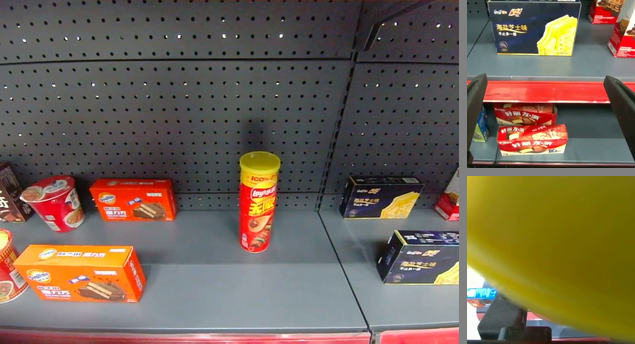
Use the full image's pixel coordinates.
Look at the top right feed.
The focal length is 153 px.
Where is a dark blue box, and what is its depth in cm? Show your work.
Pixel: (534, 27)
Opposite edges: (492, 28), (576, 28)
Span in the image = 576 - 492 = 84 px
Physical span ≈ 16.2 cm
Depth = focal length * physical span / span in the image = 153 * 16.2 / 84 = 29.5 cm
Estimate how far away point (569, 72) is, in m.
0.293
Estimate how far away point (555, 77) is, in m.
0.284
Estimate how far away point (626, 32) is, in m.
0.289
